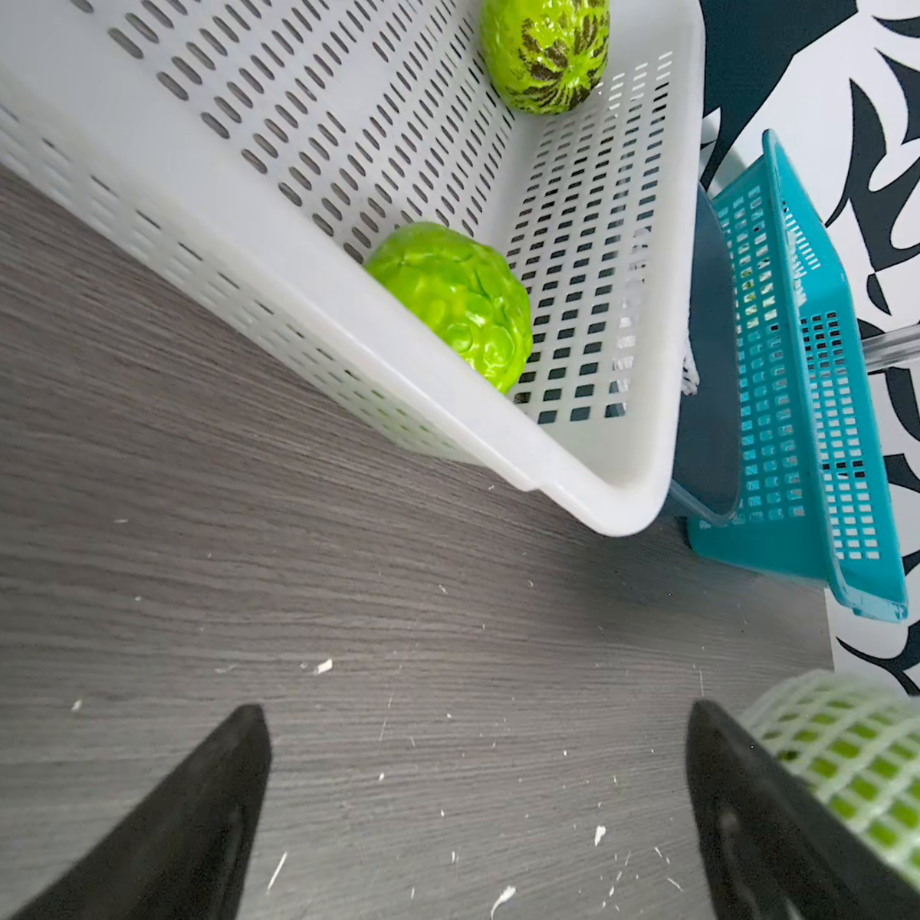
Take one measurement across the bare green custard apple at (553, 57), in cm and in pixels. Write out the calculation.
True span ≈ 7.1 cm
Edge pixels: (484, 57), (606, 57)
Span in the image = 606 - 484 = 122 px
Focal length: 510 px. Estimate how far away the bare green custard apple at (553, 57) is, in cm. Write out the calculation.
Depth = focal length · true span / span in the image = 510 · 7.1 / 122 = 29.7 cm
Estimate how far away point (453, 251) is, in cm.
18.0
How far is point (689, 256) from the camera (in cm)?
22.4
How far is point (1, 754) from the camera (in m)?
0.12
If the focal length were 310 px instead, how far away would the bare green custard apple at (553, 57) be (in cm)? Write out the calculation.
Depth = focal length · true span / span in the image = 310 · 7.1 / 122 = 18.0 cm
